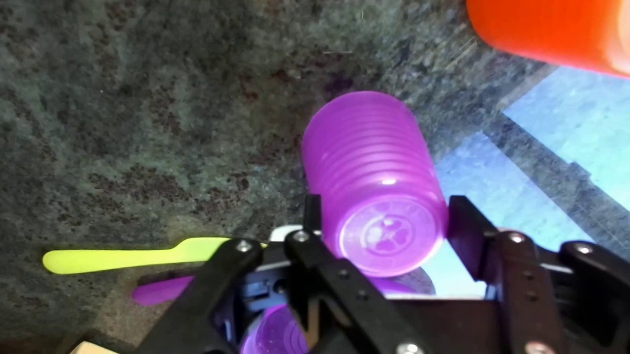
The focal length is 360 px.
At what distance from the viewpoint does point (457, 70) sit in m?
0.208

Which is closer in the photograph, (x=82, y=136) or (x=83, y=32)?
(x=83, y=32)

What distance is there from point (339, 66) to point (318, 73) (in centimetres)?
1.3

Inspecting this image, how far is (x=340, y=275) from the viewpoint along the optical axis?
95 millimetres

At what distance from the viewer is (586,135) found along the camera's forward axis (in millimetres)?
236

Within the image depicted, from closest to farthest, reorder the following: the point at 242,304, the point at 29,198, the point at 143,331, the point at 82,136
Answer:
the point at 242,304
the point at 82,136
the point at 29,198
the point at 143,331

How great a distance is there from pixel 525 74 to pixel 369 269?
150mm

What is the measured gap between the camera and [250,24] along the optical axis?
189 millimetres

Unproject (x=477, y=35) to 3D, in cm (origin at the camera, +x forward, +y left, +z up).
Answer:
(19.8, -8.7, 7.8)

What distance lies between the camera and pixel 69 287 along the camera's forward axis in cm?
28.6

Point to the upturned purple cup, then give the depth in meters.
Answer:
(371, 148), 0.162 meters

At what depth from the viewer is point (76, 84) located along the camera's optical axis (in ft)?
0.660

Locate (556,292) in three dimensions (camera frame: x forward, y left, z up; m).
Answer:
(0.115, -0.076, -0.036)

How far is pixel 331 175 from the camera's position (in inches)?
6.39

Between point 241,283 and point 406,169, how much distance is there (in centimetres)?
8.5

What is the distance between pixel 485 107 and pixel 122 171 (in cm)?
23.1

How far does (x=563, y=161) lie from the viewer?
246 millimetres

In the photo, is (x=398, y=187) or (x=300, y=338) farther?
(x=300, y=338)
